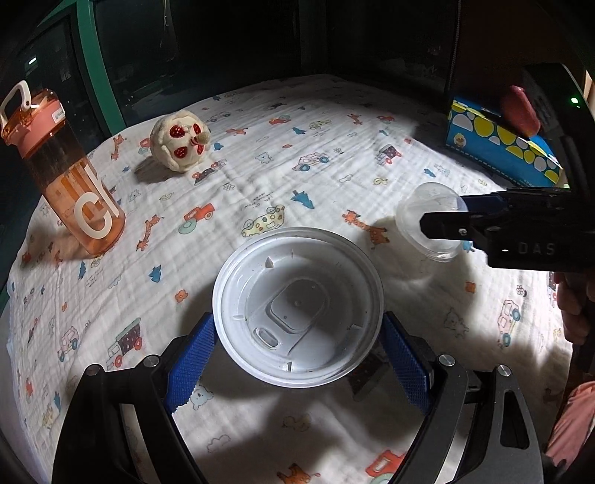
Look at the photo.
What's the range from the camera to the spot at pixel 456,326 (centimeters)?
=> That's 14.3 centimeters.
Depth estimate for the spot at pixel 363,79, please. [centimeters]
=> The spot at pixel 363,79 sits about 53.4 centimeters away.
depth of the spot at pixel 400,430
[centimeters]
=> The depth is 10.5 centimeters.
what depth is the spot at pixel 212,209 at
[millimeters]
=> Around 229 millimeters.
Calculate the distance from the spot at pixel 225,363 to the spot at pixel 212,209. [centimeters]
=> That's roughly 15.7 centimeters.
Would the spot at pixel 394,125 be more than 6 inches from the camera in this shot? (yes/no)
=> yes
